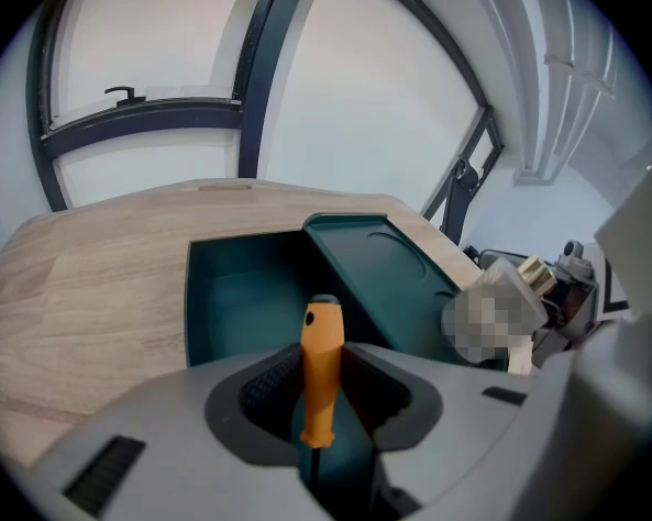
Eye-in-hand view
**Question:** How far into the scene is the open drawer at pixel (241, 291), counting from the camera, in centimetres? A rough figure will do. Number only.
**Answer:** 16

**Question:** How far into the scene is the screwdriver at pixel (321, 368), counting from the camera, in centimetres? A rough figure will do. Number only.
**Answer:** 10

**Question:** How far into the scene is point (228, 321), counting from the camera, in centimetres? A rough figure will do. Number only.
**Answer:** 13

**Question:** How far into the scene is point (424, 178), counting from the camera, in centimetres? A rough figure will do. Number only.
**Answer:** 117

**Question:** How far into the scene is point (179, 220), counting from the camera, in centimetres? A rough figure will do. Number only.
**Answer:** 20

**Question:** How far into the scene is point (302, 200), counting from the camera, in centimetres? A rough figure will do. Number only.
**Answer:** 36

